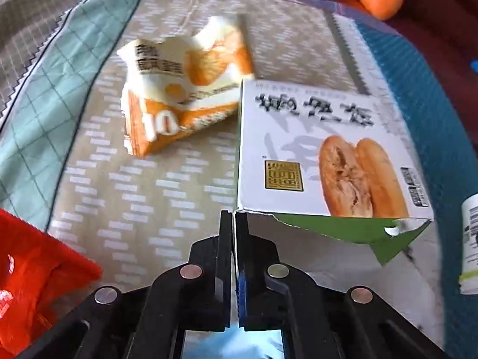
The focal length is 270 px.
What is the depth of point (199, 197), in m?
0.190
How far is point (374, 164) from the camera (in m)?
0.125
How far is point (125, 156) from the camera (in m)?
0.193
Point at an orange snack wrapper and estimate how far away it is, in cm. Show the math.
Pixel: (183, 83)
Opposite edges: (121, 103), (252, 64)
Apparent span = √((252 - 121)² + (103 - 64)²) = 137 px
Actual span ≈ 10.7 cm
Depth = focal length · actual span / apparent span = 270 · 10.7 / 137 = 21.1 cm
